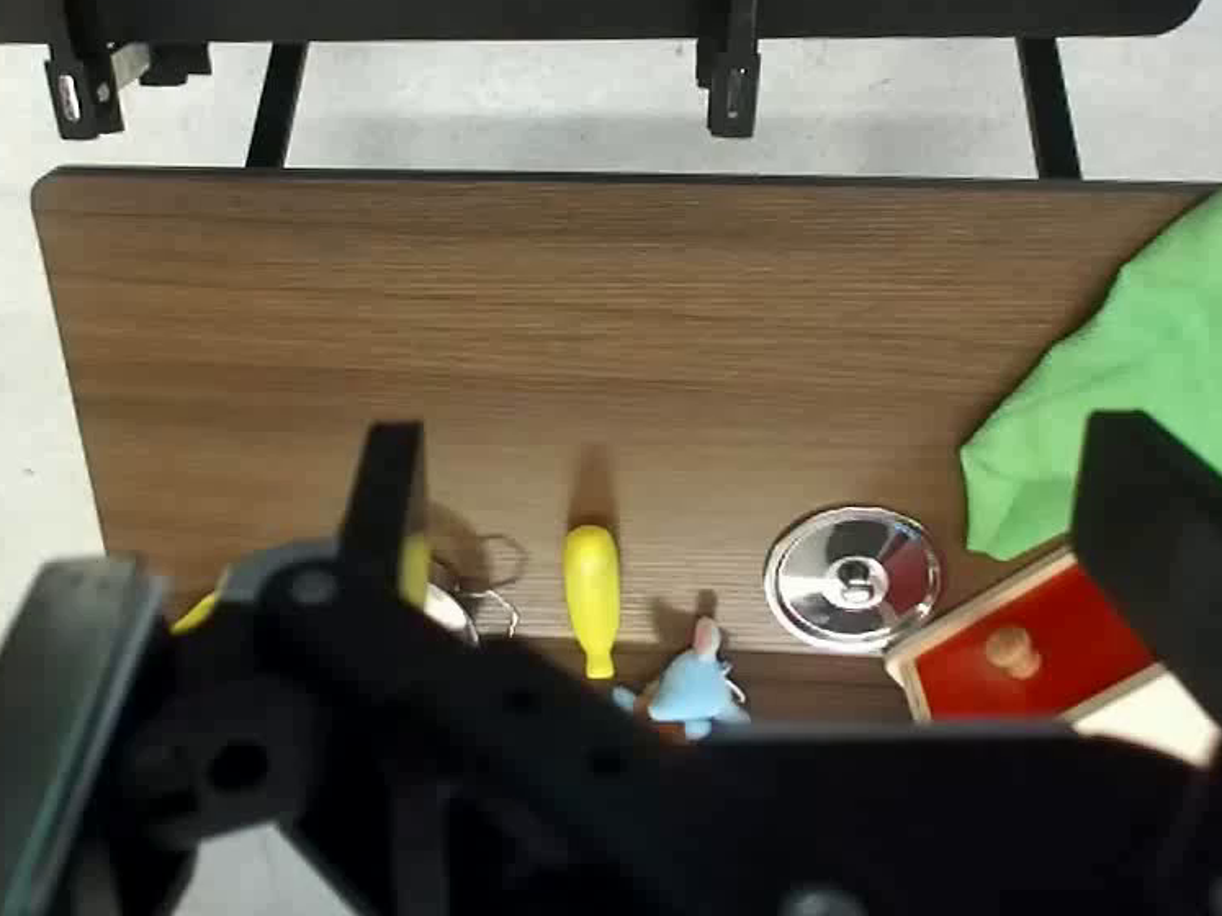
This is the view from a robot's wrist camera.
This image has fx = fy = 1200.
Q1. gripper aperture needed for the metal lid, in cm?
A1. 10cm

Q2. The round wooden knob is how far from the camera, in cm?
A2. 64cm

